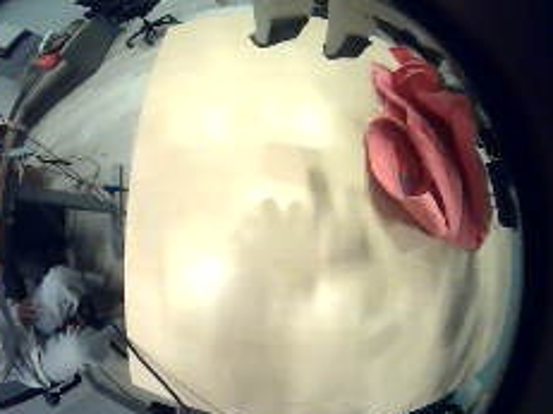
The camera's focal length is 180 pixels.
(1) Is the separation between point (242, 202) and the camera under 5 in?
A: Yes B: No
Solution: B
(2) what is distance of point (278, 391) to the camera
A: 2.9 in B: 6.1 in
Solution: B
(3) How far from point (187, 154) is point (310, 159)?
A: 5.7 in B: 9.3 in C: 15.2 in D: 3.5 in
Solution: A
(4) What's the 3D distance point (140, 274) to point (207, 135)?
A: 4.6 in B: 8.1 in C: 2.7 in D: 14.0 in
Solution: B
